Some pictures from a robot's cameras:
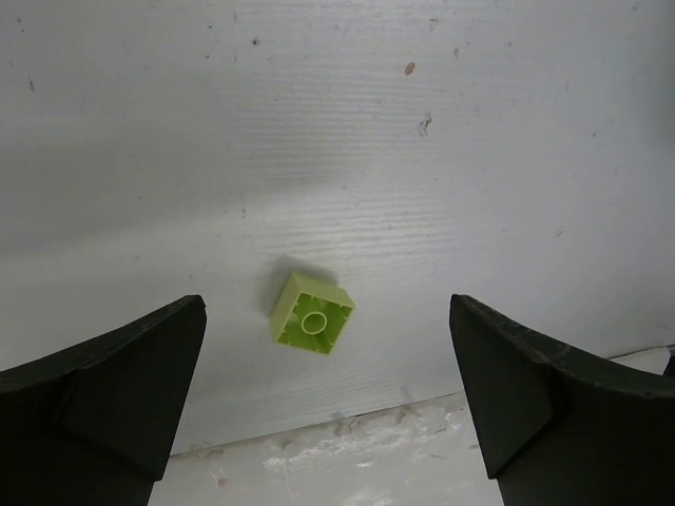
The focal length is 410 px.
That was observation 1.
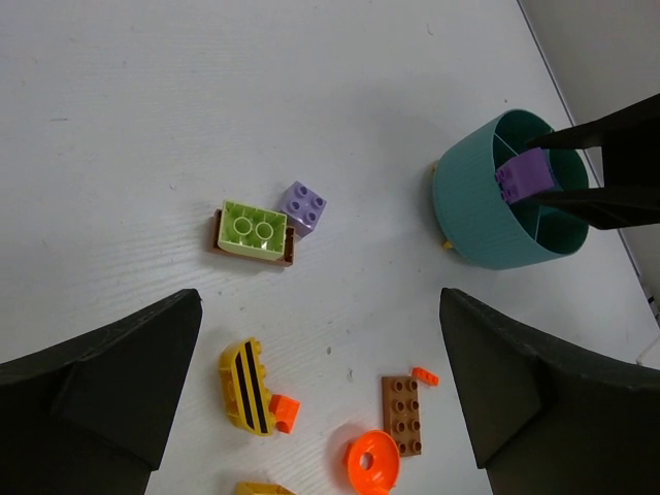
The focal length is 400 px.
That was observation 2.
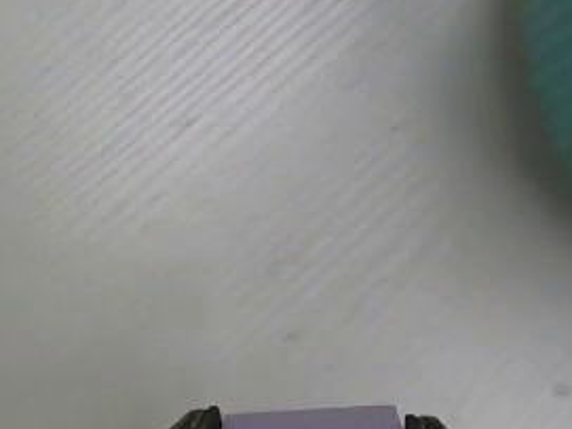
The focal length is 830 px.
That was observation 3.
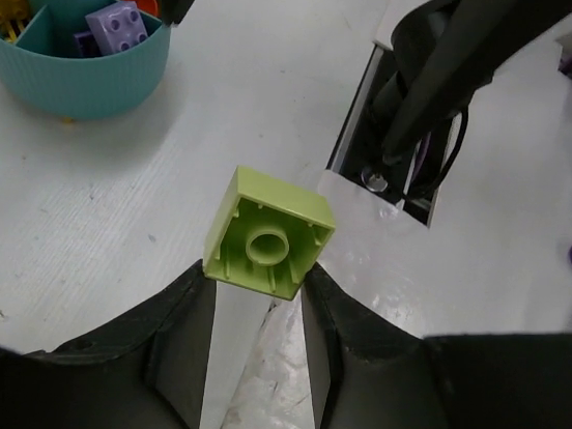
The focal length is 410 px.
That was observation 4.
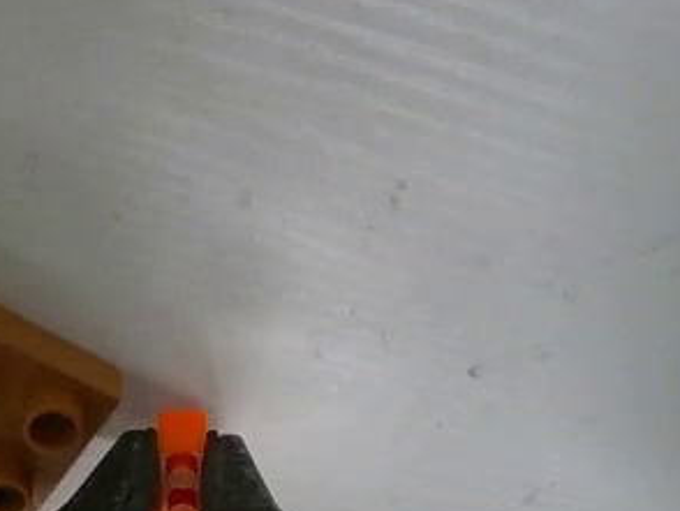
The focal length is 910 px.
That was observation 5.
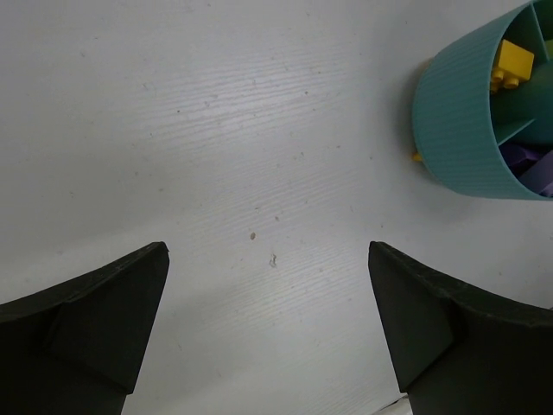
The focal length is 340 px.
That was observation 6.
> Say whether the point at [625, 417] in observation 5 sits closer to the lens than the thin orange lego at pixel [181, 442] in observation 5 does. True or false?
False.
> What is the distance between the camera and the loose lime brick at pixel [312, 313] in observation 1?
~20.2 cm.
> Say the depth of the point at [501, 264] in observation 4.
~45.1 cm.
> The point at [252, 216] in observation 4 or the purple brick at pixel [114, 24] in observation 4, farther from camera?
The purple brick at pixel [114, 24] in observation 4.
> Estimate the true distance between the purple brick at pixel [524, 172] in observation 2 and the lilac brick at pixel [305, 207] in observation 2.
~17.2 cm.
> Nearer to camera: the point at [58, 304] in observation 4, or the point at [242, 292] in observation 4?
The point at [58, 304] in observation 4.
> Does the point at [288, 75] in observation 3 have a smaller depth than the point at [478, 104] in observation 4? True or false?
True.
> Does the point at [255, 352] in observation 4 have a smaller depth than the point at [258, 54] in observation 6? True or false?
False.
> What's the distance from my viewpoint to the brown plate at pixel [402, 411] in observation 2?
~33.2 cm.
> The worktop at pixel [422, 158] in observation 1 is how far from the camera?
~21.0 cm.
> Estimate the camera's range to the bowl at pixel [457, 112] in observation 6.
~25.3 cm.
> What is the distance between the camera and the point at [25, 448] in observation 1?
~6.7 cm.
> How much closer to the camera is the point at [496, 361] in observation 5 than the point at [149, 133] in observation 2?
13.7 cm.
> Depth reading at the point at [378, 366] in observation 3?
~22.9 cm.
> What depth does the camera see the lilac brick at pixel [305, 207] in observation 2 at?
~32.7 cm.
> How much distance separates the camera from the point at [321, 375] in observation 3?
~22.7 cm.
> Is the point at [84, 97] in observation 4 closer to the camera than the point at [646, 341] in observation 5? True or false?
False.
